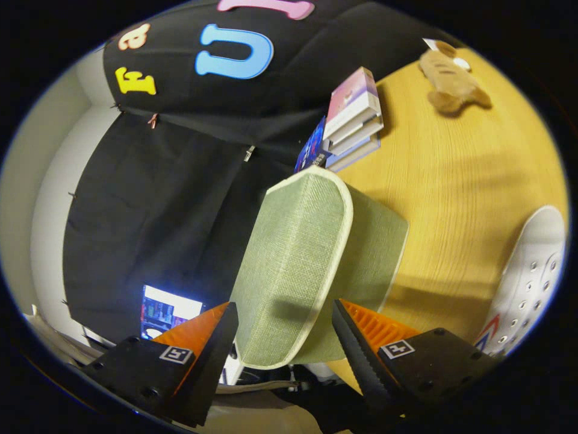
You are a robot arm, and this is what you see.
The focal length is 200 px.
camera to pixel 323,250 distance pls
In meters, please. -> 0.186 m.
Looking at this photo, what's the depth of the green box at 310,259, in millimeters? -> 183 mm.
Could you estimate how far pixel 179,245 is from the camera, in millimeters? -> 958 mm.
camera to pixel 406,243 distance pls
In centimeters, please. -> 24.2 cm.
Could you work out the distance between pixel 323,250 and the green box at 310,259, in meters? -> 0.016 m.
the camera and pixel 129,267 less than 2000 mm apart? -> Yep.
